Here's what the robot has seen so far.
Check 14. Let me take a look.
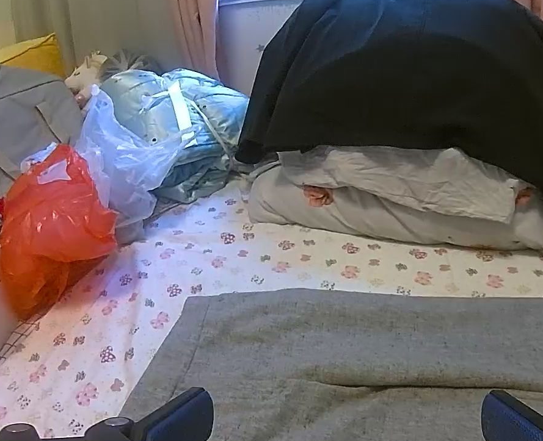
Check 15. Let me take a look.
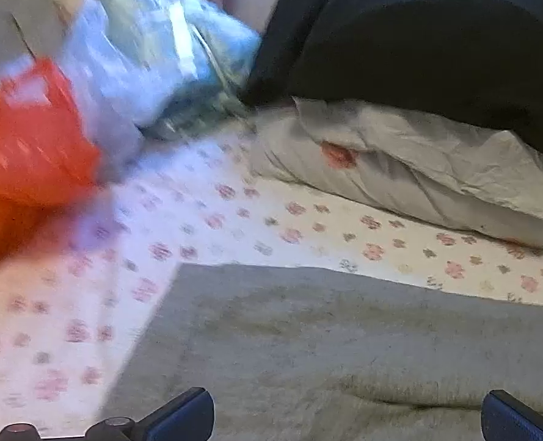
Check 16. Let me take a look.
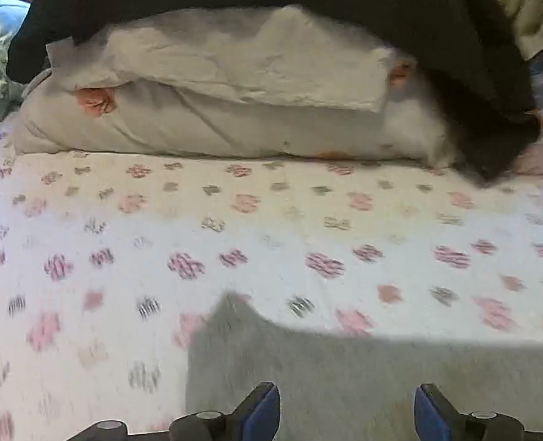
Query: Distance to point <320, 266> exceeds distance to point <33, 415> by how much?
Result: 118 millimetres
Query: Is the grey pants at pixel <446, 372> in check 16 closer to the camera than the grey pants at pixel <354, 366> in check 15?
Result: yes
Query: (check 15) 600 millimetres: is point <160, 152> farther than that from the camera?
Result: yes
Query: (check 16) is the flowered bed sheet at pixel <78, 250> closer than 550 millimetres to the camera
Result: yes
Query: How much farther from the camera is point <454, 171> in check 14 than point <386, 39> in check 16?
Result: 214 millimetres
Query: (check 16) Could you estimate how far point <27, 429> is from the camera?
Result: 223 millimetres
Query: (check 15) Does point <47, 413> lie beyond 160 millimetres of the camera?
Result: yes
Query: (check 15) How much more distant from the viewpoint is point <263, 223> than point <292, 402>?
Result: 257 millimetres
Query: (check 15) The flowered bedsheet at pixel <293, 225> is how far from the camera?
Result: 618 millimetres
